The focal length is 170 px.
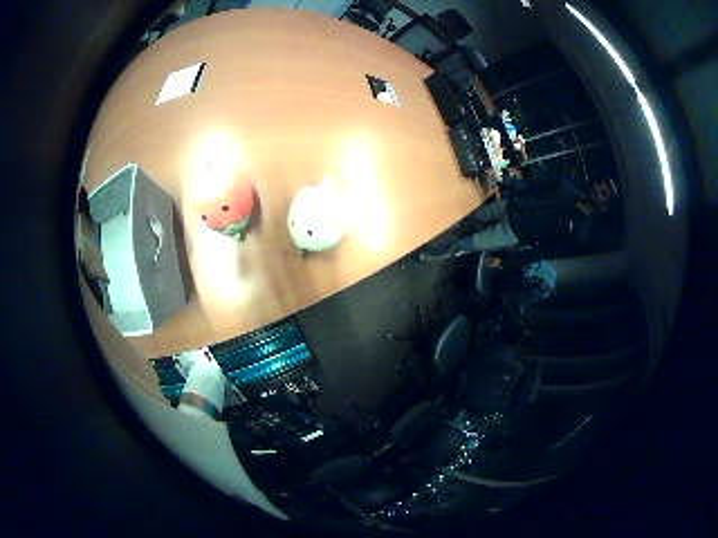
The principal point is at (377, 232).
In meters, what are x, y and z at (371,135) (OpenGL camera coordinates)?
(-0.029, 0.326, -0.538)

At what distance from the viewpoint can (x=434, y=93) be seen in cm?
90.1

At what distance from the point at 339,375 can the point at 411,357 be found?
812 millimetres

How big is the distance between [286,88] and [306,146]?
0.740 ft

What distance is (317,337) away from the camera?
998 mm

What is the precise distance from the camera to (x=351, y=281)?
426 mm

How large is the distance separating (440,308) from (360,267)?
5.950 feet

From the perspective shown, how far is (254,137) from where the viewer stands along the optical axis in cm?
31.1

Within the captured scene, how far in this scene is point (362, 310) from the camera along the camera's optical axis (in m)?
1.241

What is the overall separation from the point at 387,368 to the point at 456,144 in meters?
1.928

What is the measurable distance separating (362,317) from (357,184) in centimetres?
112.1

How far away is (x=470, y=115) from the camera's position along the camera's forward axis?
1066 mm

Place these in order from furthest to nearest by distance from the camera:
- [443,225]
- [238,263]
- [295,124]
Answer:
[443,225] > [295,124] > [238,263]

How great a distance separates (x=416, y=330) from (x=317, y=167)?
5.770 feet

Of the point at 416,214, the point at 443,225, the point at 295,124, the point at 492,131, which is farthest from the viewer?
the point at 492,131

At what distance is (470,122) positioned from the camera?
1.066 metres

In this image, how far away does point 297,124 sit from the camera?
381 mm

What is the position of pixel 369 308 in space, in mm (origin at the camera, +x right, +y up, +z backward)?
(-85, -645, -1279)

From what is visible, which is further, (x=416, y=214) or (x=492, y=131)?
(x=492, y=131)

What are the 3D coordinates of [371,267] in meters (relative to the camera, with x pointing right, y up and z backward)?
(-0.023, -0.111, -0.470)

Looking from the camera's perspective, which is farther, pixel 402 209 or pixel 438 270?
pixel 438 270

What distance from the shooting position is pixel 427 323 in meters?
1.666

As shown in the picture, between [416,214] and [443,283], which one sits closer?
[416,214]
